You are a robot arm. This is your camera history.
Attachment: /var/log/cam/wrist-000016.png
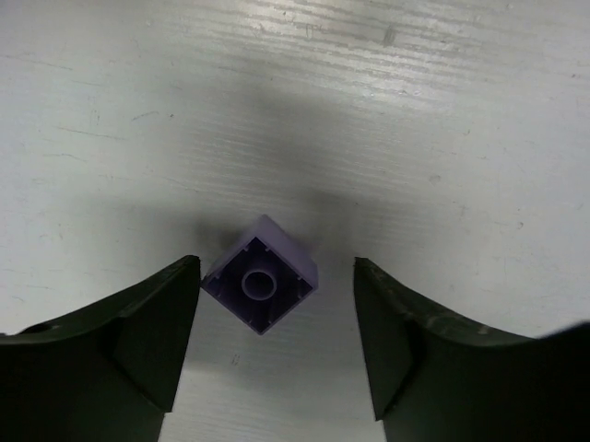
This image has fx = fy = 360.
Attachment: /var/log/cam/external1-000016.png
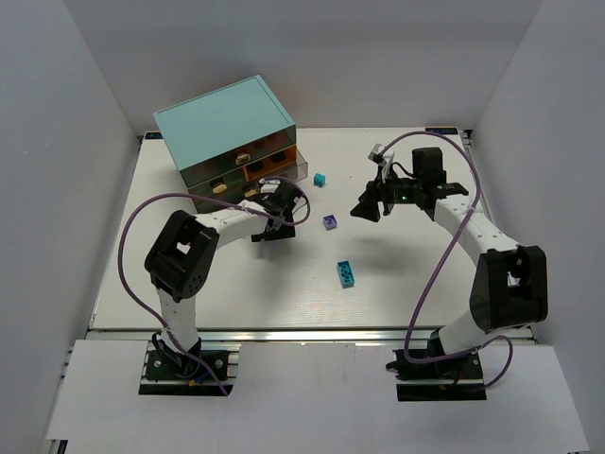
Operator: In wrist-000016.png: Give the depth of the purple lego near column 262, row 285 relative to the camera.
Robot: about 140 mm
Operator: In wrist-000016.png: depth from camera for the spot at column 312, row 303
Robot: about 162 mm
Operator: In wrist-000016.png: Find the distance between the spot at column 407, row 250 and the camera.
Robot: about 151 mm
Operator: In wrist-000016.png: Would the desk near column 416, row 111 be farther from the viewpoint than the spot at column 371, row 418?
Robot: no
